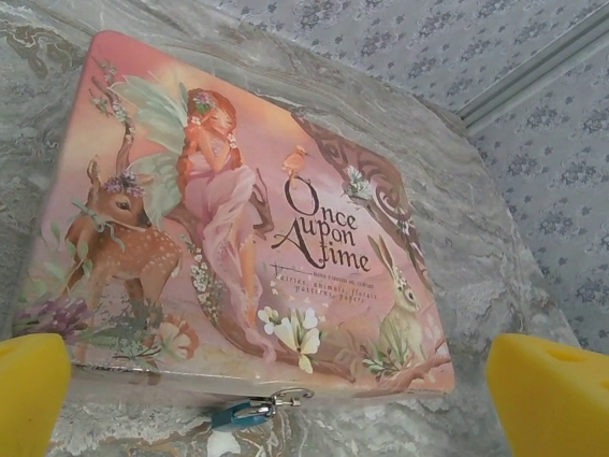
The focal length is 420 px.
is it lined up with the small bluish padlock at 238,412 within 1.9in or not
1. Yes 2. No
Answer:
2.
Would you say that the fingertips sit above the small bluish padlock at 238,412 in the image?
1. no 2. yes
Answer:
2.
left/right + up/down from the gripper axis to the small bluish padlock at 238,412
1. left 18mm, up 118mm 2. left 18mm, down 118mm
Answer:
2.
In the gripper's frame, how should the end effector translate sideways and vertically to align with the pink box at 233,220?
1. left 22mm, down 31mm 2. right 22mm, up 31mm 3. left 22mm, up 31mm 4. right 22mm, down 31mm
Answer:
1.
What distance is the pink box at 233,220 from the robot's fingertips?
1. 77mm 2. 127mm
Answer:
2.
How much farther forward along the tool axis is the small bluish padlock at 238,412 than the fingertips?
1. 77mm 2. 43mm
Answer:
1.
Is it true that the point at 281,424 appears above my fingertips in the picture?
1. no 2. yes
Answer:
1.
